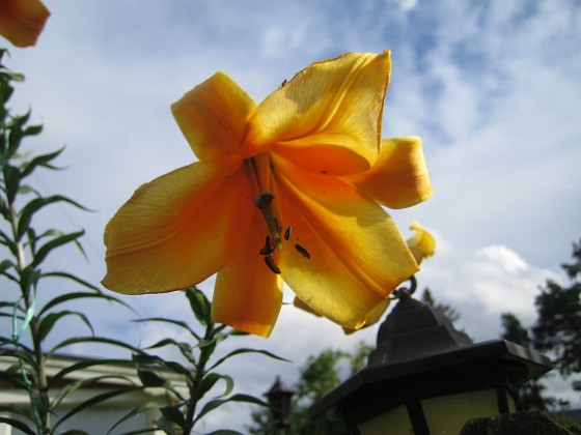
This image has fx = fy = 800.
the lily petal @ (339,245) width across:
5.7 centimetres
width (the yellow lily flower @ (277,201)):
16.0 centimetres
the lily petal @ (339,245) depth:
38.7 centimetres
